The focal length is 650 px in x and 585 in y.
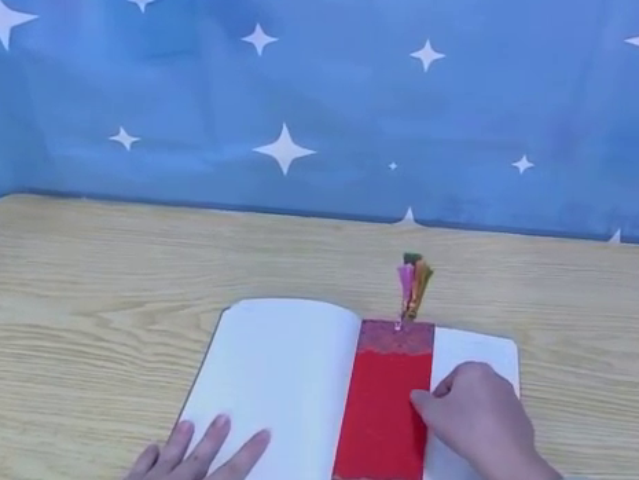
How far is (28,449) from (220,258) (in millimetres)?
258

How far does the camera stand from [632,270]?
67.0 cm

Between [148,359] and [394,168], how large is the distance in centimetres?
32.5

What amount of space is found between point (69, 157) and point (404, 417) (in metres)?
0.468

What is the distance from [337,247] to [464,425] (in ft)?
1.039

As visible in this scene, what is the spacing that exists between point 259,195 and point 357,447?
345mm

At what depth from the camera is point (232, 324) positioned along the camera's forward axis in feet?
2.029

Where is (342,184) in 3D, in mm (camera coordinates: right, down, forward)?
(27, -68, 718)

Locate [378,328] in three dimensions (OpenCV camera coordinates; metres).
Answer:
(0.056, 0.092, 0.599)

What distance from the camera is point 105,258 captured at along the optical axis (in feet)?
2.286

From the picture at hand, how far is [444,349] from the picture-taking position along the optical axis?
1.879ft

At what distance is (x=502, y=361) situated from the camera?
0.559 metres

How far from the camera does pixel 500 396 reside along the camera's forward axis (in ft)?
1.452

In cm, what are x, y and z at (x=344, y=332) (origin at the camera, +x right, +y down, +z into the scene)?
(2.4, 9.4, 59.9)

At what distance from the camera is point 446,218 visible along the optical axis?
2.432 feet

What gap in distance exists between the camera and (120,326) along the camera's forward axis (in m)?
0.627

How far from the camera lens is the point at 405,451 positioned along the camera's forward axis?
0.497 metres
